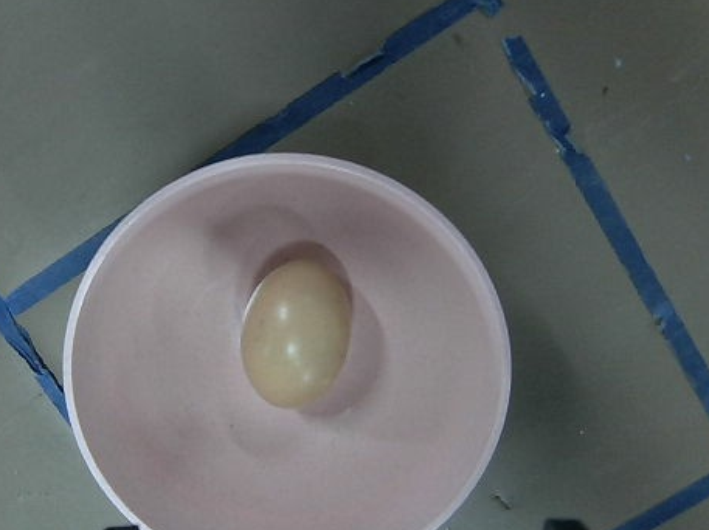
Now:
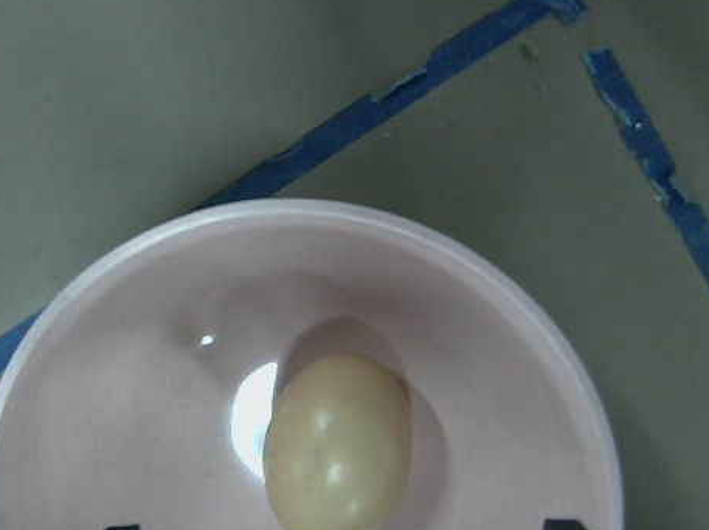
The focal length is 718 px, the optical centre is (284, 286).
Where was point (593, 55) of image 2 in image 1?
[509, 40]
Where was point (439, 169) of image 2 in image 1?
[392, 129]
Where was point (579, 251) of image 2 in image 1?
[498, 192]
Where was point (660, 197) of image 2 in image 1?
[558, 149]
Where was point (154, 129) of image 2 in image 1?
[172, 99]
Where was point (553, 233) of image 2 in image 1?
[478, 178]
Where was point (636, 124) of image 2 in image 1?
[541, 94]
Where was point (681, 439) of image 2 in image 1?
[574, 333]
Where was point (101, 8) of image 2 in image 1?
[129, 3]
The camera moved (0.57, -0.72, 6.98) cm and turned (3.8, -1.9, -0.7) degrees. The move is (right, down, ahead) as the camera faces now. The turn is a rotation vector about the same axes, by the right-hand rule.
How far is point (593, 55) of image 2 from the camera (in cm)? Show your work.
In image 1: (509, 40)
Lens distortion: small
Without the rotation = (509, 40) rotated by (-3.8, 1.9, 0.7) degrees = (533, 93)
Parallax in x = 533 - 593 = -60 px
Pixels from centre = 533 - 284 = 249 px
Depth = (focal length · move right - pixels from centre · move ahead) / parallax = (718 · 0.57 - 249 · 6.98) / (-60) = (409.26 - 1738.02) / (-60) = -1328.76 / (-60) = 22.1 cm
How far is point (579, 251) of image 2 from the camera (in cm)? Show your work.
In image 1: (498, 192)
Lens distortion: small
Without the rotation = (498, 192) rotated by (-3.8, 1.9, 0.7) degrees = (524, 242)
Parallax in x = 524 - 579 = -55 px
Pixels from centre = 524 - 284 = 240 px
Depth = (focal length · move right - pixels from centre · move ahead) / parallax = (718 · 0.57 - 240 · 6.98) / (-55) = (409.26 - 1675.2) / (-55) = -1265.94 / (-55) = 23.0 cm
